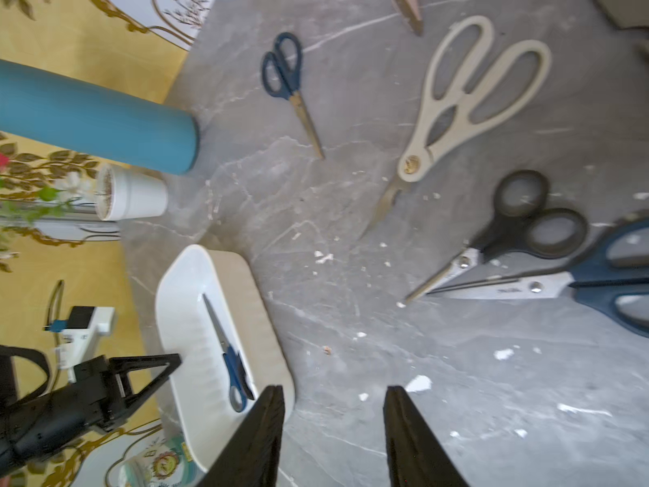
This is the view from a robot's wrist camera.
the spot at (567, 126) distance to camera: 189 millimetres
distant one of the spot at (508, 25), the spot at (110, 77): the spot at (110, 77)
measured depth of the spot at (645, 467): 167 millimetres
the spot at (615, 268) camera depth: 171 millimetres
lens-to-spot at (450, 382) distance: 232 millimetres
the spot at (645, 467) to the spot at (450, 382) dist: 115 millimetres
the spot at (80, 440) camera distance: 511 millimetres
